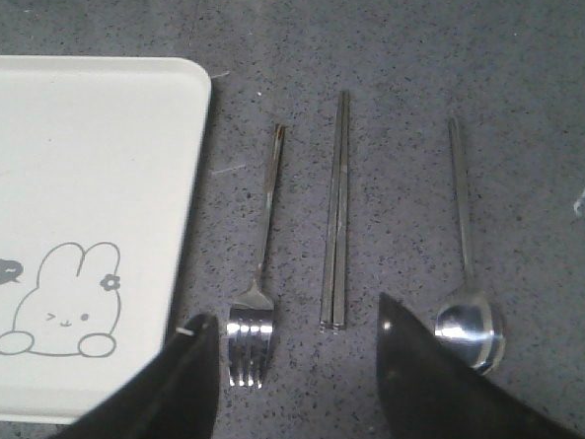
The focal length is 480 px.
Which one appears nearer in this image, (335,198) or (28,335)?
(28,335)

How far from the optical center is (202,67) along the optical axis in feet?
1.29

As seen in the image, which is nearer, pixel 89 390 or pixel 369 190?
pixel 89 390

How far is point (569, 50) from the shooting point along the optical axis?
39.2 cm

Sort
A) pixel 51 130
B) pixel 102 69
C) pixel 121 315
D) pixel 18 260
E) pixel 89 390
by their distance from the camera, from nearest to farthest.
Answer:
pixel 89 390
pixel 121 315
pixel 18 260
pixel 51 130
pixel 102 69

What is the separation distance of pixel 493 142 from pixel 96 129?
11.24 inches

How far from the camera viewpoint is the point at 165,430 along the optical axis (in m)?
0.07

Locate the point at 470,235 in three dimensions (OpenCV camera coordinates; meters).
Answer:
(0.110, 0.010, 0.303)

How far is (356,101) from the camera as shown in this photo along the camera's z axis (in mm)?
369

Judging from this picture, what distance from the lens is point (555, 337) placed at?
269 millimetres

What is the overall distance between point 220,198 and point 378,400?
0.517 ft

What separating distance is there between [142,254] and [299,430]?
5.47 inches

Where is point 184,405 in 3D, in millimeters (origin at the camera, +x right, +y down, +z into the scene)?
(-18, 32, 84)

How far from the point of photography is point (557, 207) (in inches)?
12.34

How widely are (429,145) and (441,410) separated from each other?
0.29 metres

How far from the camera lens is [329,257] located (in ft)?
0.98

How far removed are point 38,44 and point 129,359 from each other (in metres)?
0.30

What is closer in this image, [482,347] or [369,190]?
[482,347]

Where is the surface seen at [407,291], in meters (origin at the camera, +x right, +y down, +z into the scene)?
(0.068, 0.042, 0.286)

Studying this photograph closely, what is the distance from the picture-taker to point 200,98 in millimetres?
369

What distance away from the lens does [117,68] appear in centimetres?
38.5

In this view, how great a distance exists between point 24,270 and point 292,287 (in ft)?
0.53

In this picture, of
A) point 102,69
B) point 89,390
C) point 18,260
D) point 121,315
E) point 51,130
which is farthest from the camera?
point 102,69
